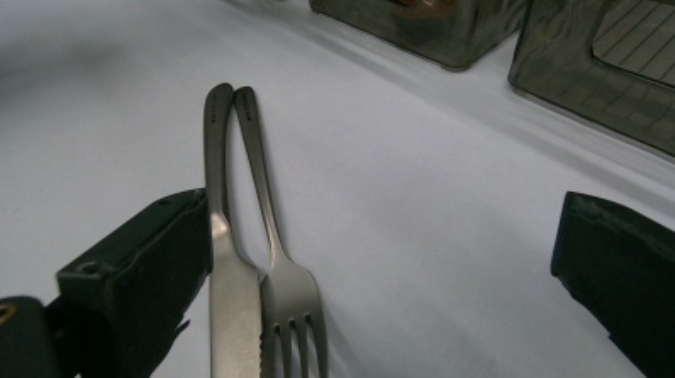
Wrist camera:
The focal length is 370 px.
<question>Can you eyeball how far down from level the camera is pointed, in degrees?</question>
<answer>51</answer>
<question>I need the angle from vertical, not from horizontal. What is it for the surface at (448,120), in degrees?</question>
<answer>90</answer>
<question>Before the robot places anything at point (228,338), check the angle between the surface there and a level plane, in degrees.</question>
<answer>10</answer>
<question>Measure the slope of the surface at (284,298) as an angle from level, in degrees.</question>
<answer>6</answer>
